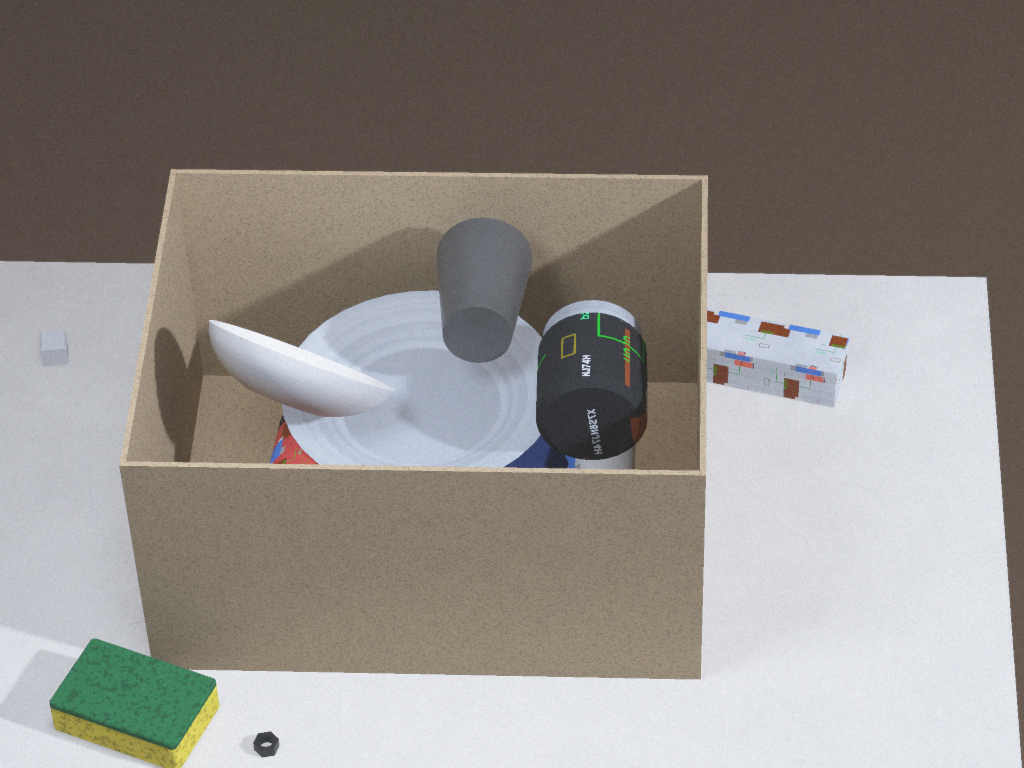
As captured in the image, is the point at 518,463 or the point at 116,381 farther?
the point at 116,381

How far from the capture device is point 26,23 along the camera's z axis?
410.7 centimetres

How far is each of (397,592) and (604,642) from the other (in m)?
0.155

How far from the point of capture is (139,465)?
222.7 cm

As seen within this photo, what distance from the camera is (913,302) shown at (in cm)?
262.8

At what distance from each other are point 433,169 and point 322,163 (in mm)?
134

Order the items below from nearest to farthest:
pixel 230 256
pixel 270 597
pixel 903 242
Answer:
1. pixel 270 597
2. pixel 230 256
3. pixel 903 242

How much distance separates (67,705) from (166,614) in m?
0.095

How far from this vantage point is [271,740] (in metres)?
2.332

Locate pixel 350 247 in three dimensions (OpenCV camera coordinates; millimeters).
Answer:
(-123, -104, 2479)

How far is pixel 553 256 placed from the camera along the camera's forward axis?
8.123ft

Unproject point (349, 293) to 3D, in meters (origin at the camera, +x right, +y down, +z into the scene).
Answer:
(-0.125, -0.070, 2.514)

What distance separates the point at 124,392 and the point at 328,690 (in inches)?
13.77

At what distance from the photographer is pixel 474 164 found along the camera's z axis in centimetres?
390.2

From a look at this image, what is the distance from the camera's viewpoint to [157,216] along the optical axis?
12.642ft

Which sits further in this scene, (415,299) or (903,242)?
(903,242)

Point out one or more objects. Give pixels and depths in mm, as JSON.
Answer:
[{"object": "cube", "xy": [54, 348], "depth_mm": 2589}, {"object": "cup", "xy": [481, 286], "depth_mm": 2358}]

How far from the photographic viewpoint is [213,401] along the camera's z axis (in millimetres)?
2568
